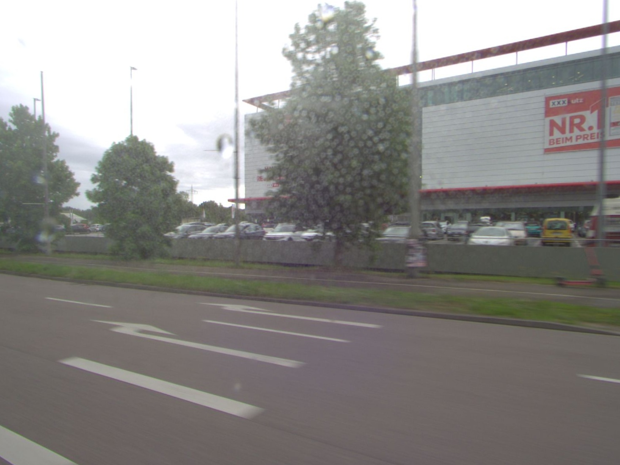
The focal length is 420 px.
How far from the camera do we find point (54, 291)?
1184 cm

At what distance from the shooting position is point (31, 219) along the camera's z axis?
2969 centimetres

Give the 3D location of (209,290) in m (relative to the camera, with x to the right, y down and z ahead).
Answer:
(-2.90, 1.60, 11.89)

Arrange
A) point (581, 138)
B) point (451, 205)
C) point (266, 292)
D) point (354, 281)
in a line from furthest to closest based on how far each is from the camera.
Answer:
point (451, 205)
point (581, 138)
point (354, 281)
point (266, 292)

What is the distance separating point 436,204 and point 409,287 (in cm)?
6372

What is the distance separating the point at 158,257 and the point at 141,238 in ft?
4.55

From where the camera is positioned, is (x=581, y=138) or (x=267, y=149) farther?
(x=581, y=138)

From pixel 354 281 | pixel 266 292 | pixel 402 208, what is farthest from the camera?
pixel 402 208

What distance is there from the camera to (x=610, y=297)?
9.95 metres

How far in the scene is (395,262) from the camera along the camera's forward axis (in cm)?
2111

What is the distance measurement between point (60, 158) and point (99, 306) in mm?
26310

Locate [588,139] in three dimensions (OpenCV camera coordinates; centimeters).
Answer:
(3981, -1276, 6076)

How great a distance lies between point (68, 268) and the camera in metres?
16.3

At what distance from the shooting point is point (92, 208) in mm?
21314

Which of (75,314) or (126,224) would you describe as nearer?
(75,314)

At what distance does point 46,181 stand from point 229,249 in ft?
48.6

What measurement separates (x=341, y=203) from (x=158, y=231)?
14.0 m

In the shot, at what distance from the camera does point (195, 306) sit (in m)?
9.39

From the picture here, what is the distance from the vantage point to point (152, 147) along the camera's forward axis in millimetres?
23395

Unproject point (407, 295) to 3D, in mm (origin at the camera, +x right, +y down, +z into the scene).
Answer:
(2271, 1431, 9769)

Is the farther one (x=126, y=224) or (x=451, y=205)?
(x=451, y=205)

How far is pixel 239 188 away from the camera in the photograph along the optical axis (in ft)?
58.9

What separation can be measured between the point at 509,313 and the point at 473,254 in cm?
1174
